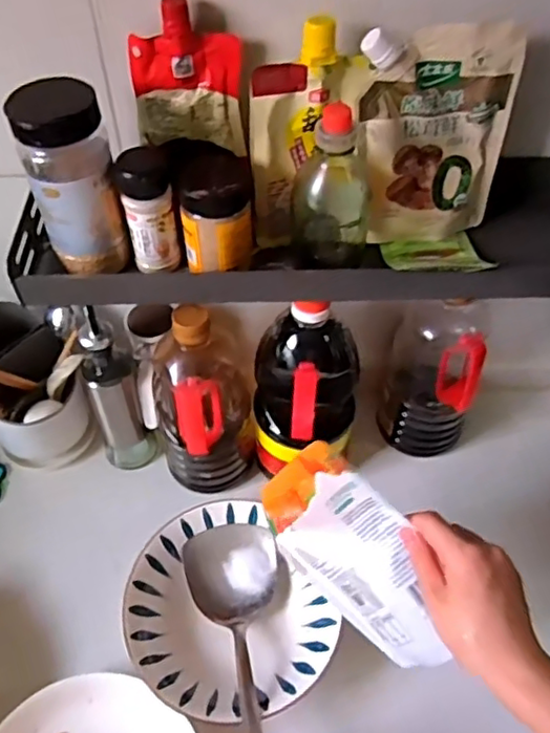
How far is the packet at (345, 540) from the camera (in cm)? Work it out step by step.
Edge pixels: (275, 474), (451, 659)
Real span: about 20.8 cm
Apparent span = sqrt((451 - 275)^2 + (659 - 474)^2) = 255 px
Focal length: about 650 px
Distance = focal length * real span / apparent span = 650 * 20.8 / 255 = 53.0 cm
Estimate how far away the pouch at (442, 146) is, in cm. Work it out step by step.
Edge pixels: (442, 24), (442, 240)
Real span: about 17.6 cm
Apparent span = 240 - 24 = 216 px
Distance = focal length * real span / apparent span = 650 * 17.6 / 216 = 53.0 cm
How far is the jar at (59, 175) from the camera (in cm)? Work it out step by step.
Edge pixels: (43, 77), (108, 272)
Real span: about 16.3 cm
Apparent span = sqrt((108 - 43)^2 + (272 - 77)^2) = 206 px
Distance = focal length * real span / apparent span = 650 * 16.3 / 206 = 51.4 cm
